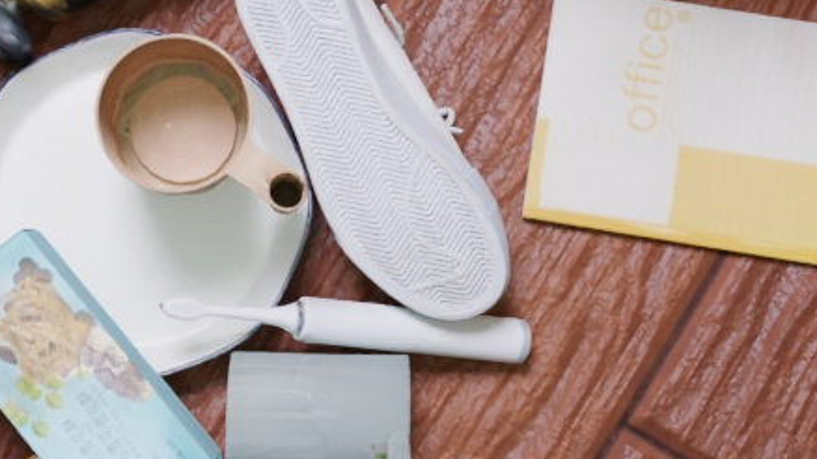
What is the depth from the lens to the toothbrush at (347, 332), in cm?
98.4
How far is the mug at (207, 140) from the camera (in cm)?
94.1
